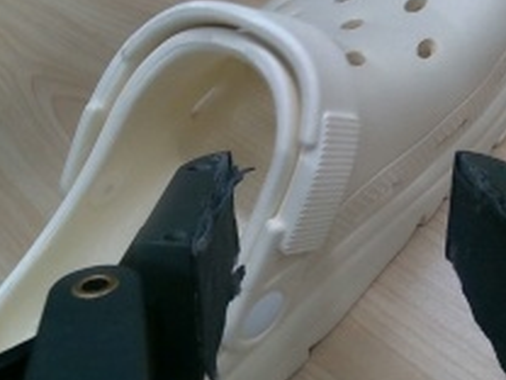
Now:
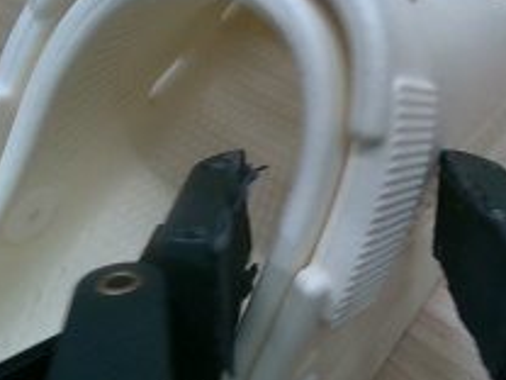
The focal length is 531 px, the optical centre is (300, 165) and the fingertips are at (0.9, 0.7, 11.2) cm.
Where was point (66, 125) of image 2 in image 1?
[136, 130]
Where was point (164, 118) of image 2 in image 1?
[201, 129]
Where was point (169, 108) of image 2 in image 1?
[205, 122]
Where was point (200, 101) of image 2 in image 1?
[229, 118]
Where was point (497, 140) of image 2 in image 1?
[435, 156]
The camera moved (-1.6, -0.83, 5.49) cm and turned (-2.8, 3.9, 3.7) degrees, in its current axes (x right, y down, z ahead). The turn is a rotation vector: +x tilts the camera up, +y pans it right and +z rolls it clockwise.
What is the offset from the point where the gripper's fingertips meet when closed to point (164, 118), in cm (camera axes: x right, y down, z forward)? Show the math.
In image 1: (201, 129)
Lens distortion: small
With the camera's turn undone = (201, 129) rotated by (2.8, -3.9, -3.7) degrees = (160, 110)
Disparity in y = 110 - 118 = -8 px, too small to triangulate
Depth by eye ≈ 15.3 cm
Right of the camera = (x - centre x) * depth / focal length = (164 - 300) * 15.3 / 531 = -3.9 cm
Down from the camera = (y - centre y) * depth / focal length = (118 - 165) * 15.3 / 531 = -1.4 cm
Offset = (right, down, depth) - fingertips = (-3.9, -1.4, 15.3) - (0.9, 0.7, 11.2) = (-4.8, -2.1, 4.1) cm
Is that point where the fingertips would close? no
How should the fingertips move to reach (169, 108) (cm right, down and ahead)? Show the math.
In image 1: (205, 122)
Lens distortion: small
With the camera's turn undone = (205, 122) rotated by (2.8, -3.9, -3.7) degrees = (163, 102)
Disparity in x = 163 - 169 = -6 px, too small to triangulate
Depth by eye ≈ 15.3 cm
Right of the camera = (x - centre x) * depth / focal length = (169 - 300) * 15.3 / 531 = -3.8 cm
Down from the camera = (y - centre y) * depth / focal length = (108 - 165) * 15.3 / 531 = -1.6 cm
Offset = (right, down, depth) - fingertips = (-3.8, -1.6, 15.3) - (0.9, 0.7, 11.2) = (-4.7, -2.3, 4.1) cm
Is that point where the fingertips would close? no
